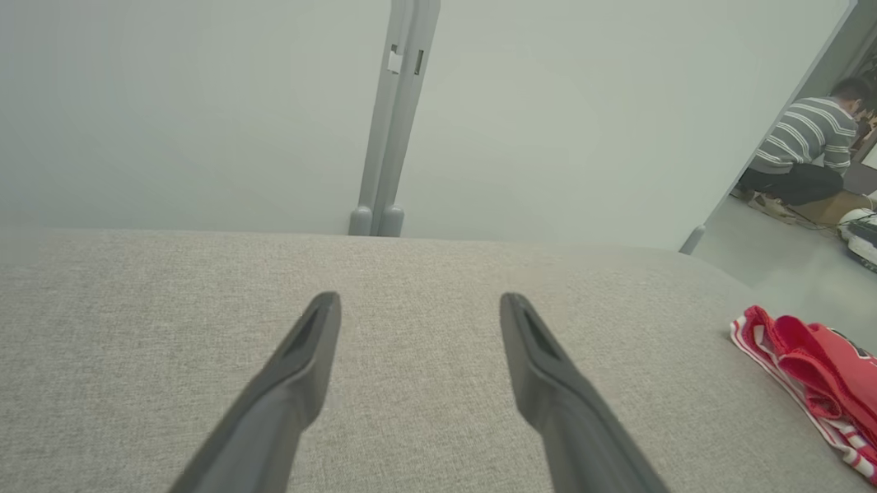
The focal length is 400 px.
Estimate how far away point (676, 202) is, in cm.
96.1
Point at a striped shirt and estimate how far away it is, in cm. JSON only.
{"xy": [815, 130], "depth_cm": 195.9}
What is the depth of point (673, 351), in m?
0.332
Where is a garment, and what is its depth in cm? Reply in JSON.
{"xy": [812, 182], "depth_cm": 211.6}
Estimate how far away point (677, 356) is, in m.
0.328
